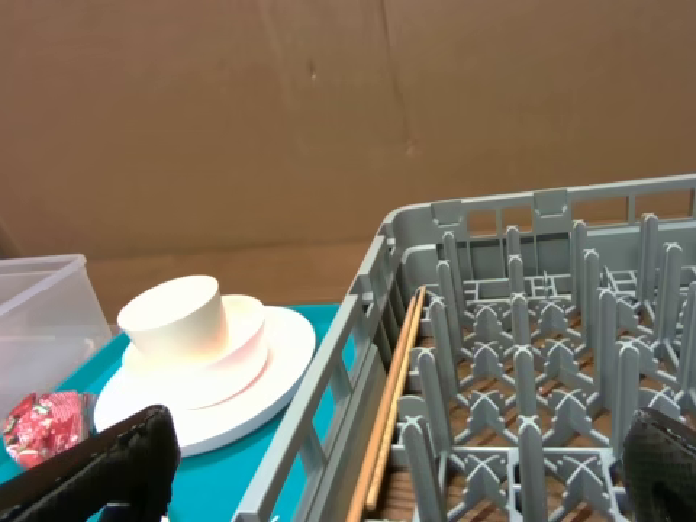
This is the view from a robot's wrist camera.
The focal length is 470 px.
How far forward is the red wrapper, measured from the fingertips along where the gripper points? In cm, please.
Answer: 21
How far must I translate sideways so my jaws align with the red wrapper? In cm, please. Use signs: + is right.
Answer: -29
